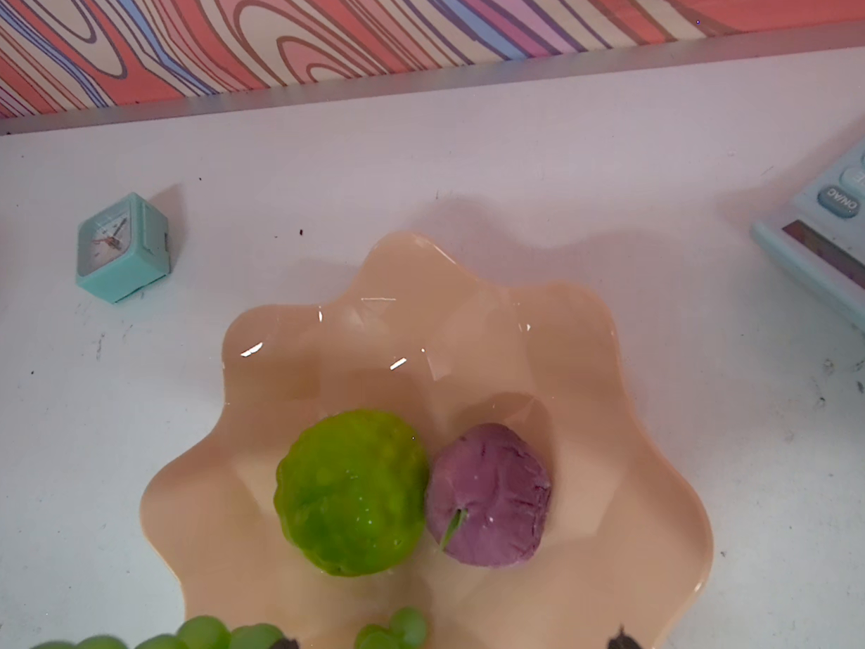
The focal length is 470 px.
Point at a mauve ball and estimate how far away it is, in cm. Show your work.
Pixel: (490, 479)
Endpoints: (429, 483), (547, 506)
Apparent span = sqrt((547 - 429)^2 + (506 - 483)^2) = 120 px
True span: about 5.2 cm
Depth = focal length * true span / apparent span = 470 * 5.2 / 120 = 20.4 cm
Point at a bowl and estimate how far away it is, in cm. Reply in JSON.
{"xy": [453, 350], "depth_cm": 25.0}
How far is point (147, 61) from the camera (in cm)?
42.7
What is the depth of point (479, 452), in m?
0.205
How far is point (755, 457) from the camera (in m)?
0.223
